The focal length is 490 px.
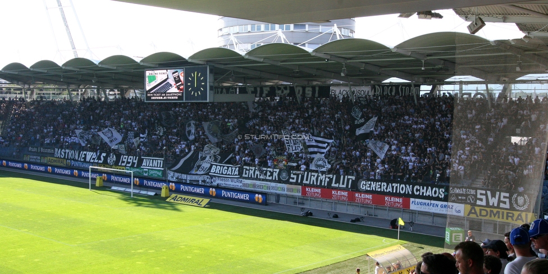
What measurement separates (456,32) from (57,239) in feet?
55.7

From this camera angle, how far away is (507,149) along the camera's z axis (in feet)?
18.9

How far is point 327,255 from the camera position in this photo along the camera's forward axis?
1705 cm

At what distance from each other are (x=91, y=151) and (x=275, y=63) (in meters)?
18.5

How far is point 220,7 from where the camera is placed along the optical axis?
5164 mm

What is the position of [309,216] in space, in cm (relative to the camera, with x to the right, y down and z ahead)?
(178, 396, 2438)

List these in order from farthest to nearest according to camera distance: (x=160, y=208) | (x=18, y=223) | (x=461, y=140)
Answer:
(x=160, y=208) > (x=18, y=223) > (x=461, y=140)

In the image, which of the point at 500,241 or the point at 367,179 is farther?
the point at 367,179

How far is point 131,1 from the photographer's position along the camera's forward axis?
4.83m

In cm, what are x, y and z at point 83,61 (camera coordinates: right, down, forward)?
(-1283, -510, 3297)

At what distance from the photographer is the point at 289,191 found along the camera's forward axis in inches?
1052

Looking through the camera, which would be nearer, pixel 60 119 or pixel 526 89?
pixel 526 89

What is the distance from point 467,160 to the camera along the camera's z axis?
599 cm

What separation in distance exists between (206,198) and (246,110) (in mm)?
9854

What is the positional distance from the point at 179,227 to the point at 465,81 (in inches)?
673

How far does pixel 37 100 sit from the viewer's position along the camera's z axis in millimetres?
50656

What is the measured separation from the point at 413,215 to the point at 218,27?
1610 inches

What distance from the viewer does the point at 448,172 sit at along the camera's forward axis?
21953 millimetres

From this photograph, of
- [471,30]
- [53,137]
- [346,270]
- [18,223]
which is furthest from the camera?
[53,137]

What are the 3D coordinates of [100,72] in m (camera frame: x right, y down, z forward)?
(-13.01, -4.85, 36.56)

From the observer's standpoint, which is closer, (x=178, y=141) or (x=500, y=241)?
(x=500, y=241)

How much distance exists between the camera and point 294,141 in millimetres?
30812

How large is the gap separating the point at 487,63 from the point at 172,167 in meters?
27.7
